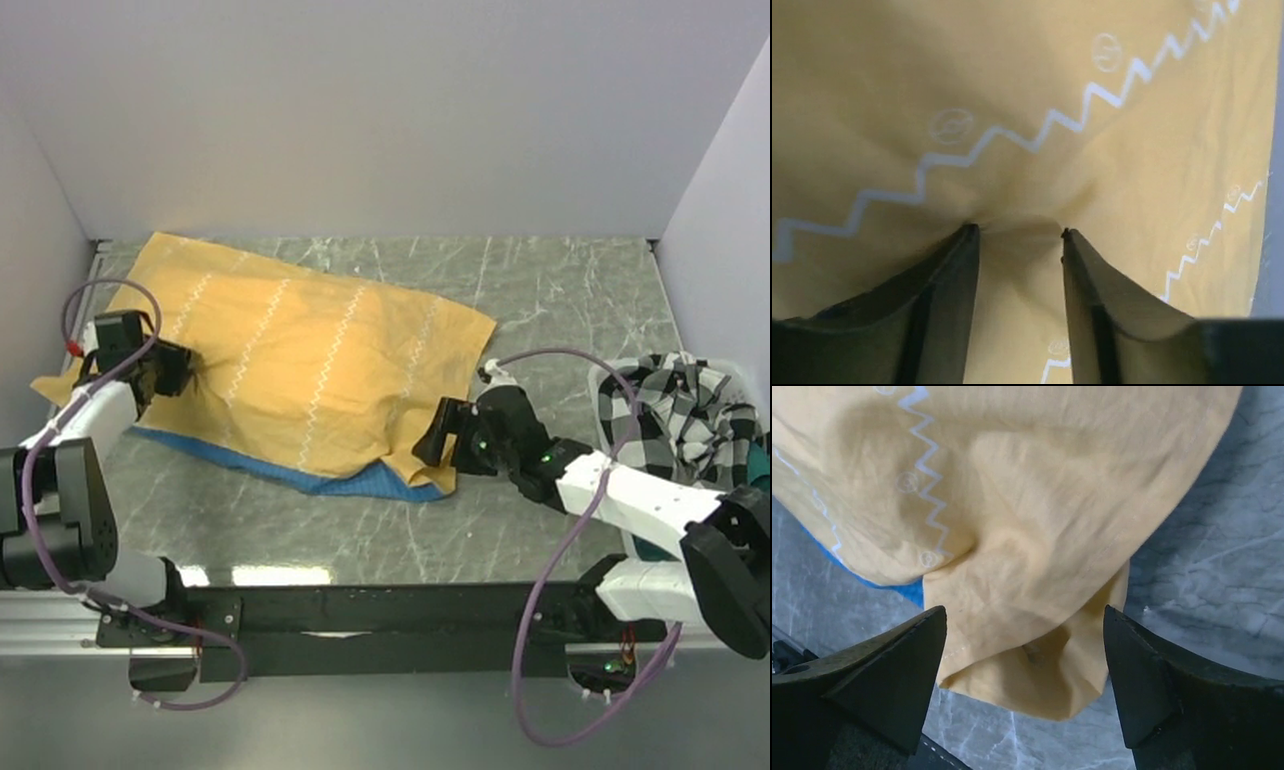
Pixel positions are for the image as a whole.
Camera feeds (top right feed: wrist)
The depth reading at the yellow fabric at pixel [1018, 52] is 11.1 cm.
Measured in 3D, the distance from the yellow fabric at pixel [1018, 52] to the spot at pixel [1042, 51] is 0.8 cm.
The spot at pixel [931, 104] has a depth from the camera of 10.3 cm.
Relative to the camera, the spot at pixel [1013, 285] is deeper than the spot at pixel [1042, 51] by 4.2 cm.
